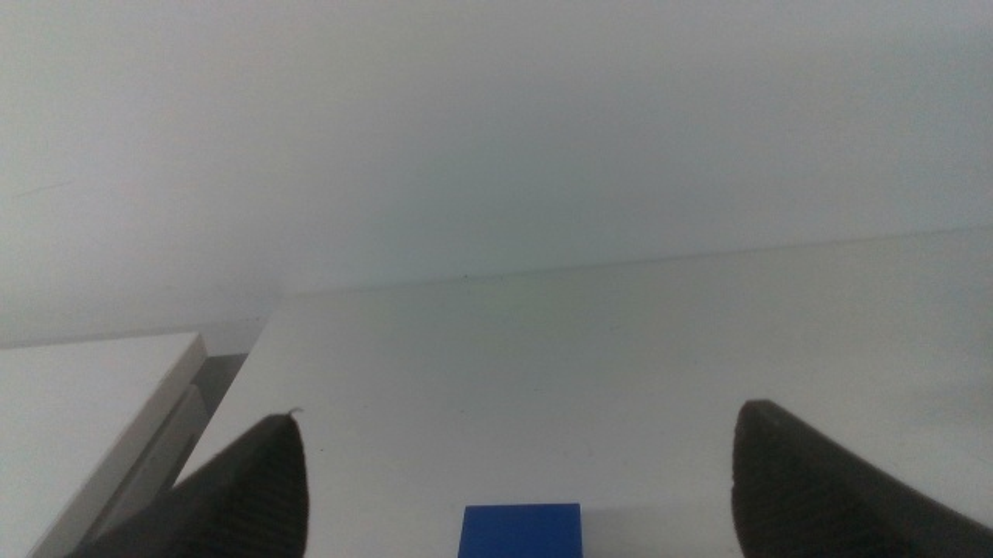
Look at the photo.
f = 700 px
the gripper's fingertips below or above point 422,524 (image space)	above
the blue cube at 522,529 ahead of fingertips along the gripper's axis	0.14 m
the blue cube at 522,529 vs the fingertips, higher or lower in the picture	lower
